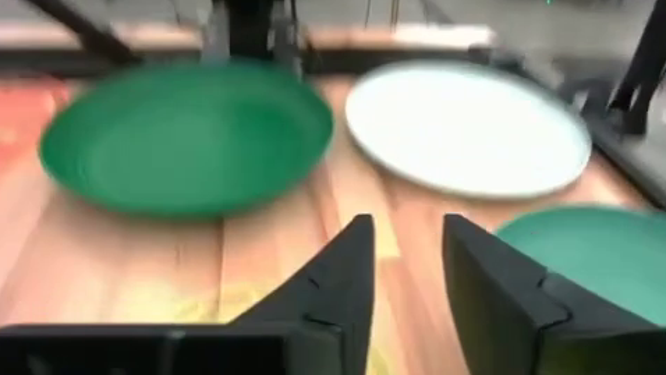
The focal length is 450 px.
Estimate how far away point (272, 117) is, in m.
0.470
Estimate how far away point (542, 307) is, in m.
0.063
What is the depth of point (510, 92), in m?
0.560
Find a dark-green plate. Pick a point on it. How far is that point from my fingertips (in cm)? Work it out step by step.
Where the fingertips would meet: pixel (416, 231), depth ≈ 10.9 cm
Dark-green plate: pixel (187, 137), depth ≈ 43.6 cm
Ahead = object depth - fingertip depth = 43.6 - 10.9 = 32.7 cm
Right of the fingertips ≈ -18.9 cm
Down from the fingertips ≈ -3.5 cm
Distance = √(ahead² + right² + down²) = √(32.7² + (-18.9)² + (-3.5)²) = 37.9 cm
